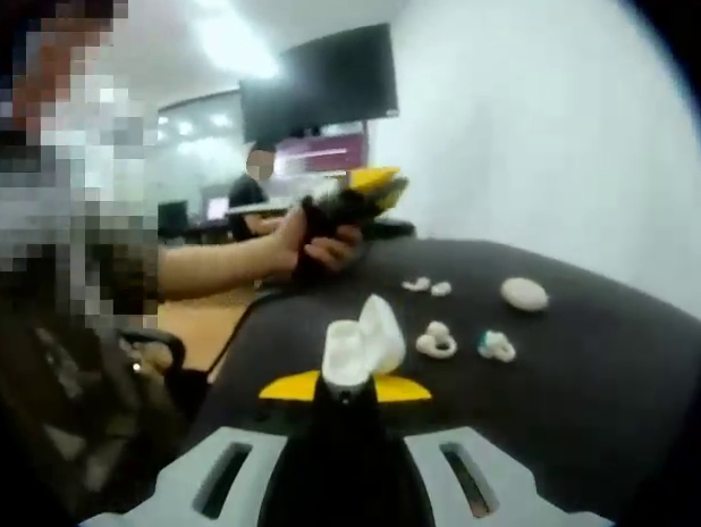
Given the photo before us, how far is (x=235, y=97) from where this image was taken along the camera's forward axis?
6.460 ft

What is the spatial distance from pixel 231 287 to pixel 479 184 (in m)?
0.865

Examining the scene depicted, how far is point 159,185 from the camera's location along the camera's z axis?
2008 millimetres

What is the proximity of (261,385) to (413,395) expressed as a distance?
0.302ft

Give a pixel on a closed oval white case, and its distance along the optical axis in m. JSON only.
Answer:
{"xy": [524, 293], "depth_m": 0.208}

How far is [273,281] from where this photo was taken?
0.324 m

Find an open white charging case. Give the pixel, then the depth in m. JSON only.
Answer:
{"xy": [362, 342], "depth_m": 0.114}

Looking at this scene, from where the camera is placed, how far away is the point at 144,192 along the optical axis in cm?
195.9

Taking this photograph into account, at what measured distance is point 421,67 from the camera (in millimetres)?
930

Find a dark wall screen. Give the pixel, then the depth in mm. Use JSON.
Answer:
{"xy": [319, 84], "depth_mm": 631}

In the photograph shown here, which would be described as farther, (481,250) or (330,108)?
(330,108)

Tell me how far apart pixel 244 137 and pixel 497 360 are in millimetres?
1040

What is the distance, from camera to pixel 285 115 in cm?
72.2

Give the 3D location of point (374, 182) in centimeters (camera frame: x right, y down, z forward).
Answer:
(2.5, -8.3, 23.5)

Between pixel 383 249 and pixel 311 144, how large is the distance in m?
0.487

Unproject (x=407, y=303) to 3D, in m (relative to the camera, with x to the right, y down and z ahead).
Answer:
(0.060, 0.042, 0.246)

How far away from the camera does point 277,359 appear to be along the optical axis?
0.500 feet

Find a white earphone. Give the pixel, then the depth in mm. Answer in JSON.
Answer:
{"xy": [437, 342], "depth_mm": 161}

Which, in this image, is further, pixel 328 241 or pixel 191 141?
pixel 191 141

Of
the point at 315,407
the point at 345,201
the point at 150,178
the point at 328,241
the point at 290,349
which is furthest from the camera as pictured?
the point at 150,178

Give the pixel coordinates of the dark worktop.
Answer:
[573,365]

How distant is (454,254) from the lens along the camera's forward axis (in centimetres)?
49.7
